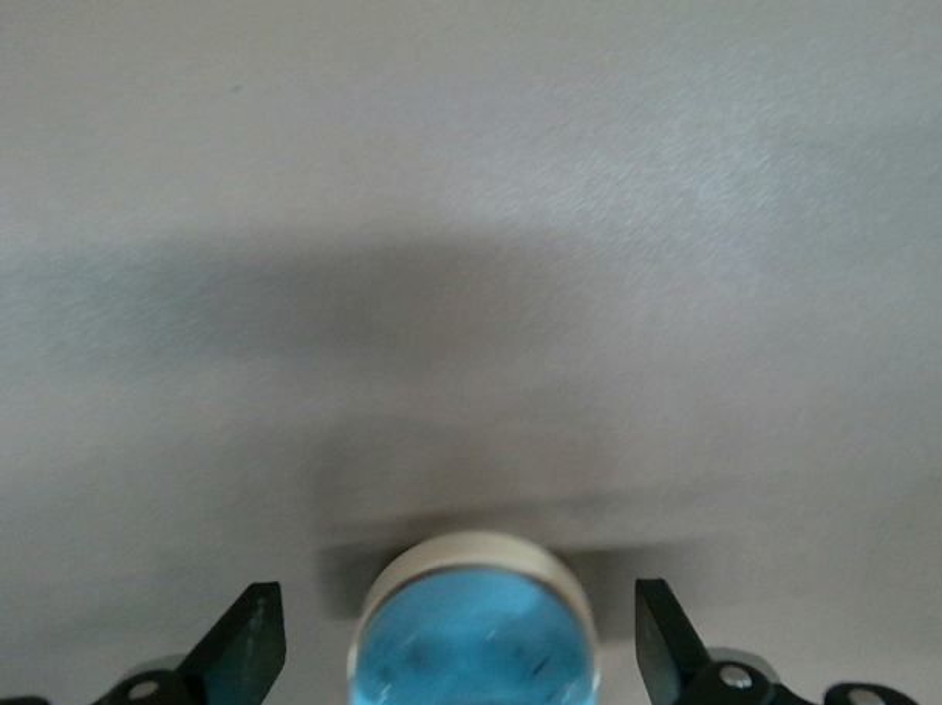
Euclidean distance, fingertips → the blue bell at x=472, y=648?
3.9 cm in a straight line.
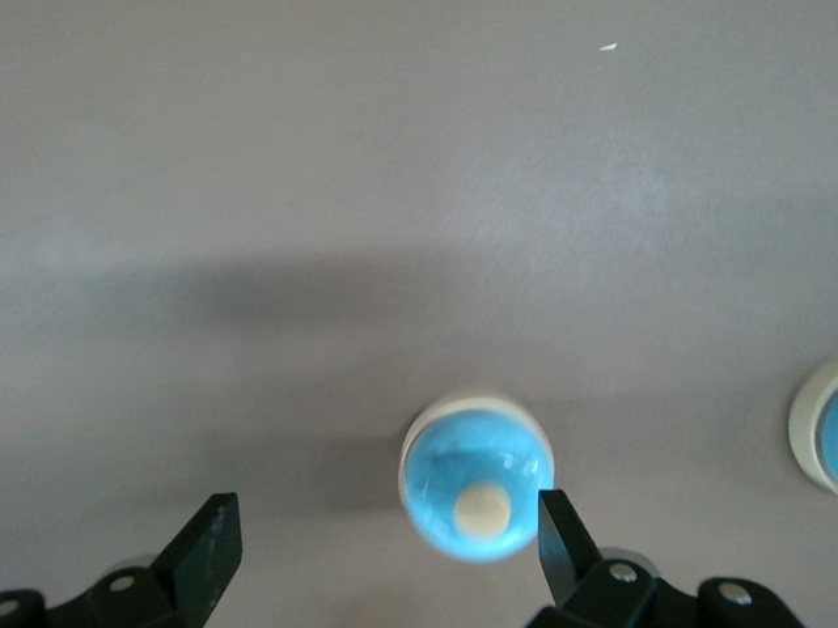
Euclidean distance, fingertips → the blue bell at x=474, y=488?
3.5 cm in a straight line.
